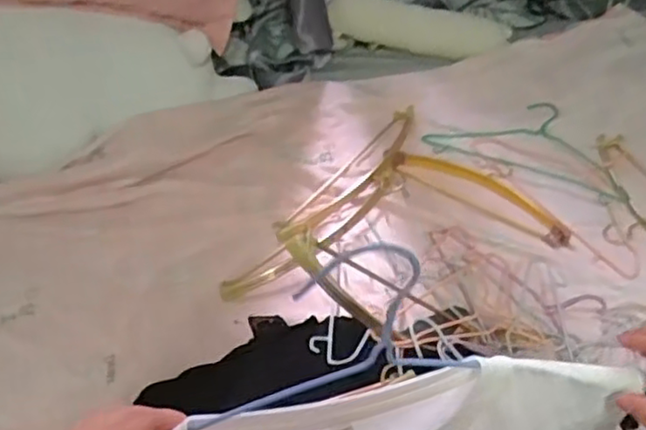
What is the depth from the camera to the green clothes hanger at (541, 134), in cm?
127.1
